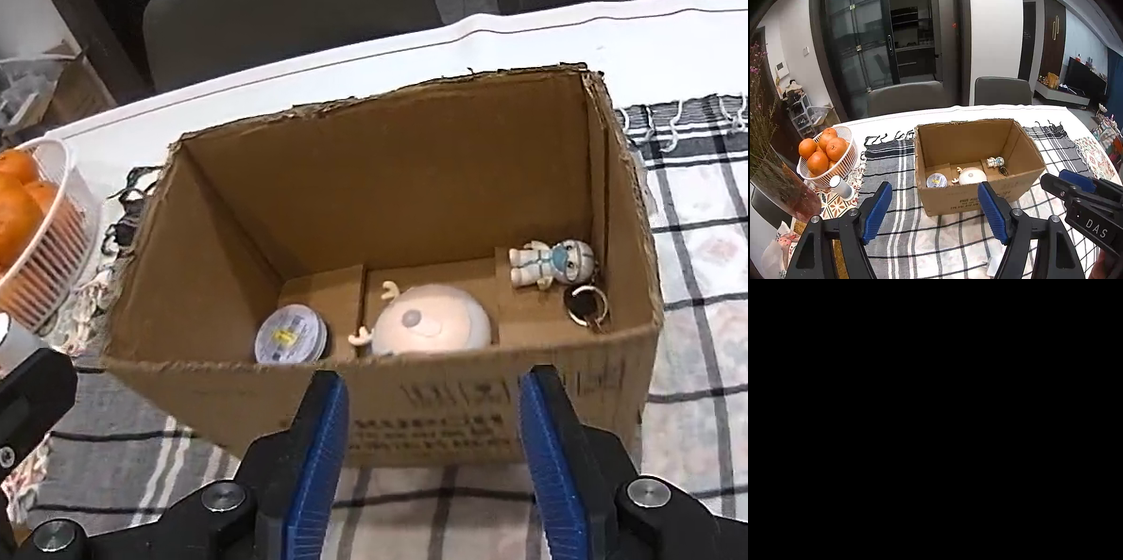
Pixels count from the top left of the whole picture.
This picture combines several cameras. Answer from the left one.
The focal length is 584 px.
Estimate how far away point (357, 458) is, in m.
0.301
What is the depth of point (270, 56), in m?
0.659
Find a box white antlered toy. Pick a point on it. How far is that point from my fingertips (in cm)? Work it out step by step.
Where the fingertips would meet: pixel (436, 396), depth: about 12.9 cm
Box white antlered toy: pixel (433, 323), depth: about 33.0 cm
Ahead = object depth - fingertip depth = 33.0 - 12.9 = 20.1 cm
Right of the fingertips: about 0.0 cm
Down from the fingertips: about 1.3 cm
Total distance = sqrt(ahead^2 + right^2 + down^2) = sqrt(20.1^2 + 0.0^2 + 1.3^2) = 20.1 cm
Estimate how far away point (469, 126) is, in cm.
30.0
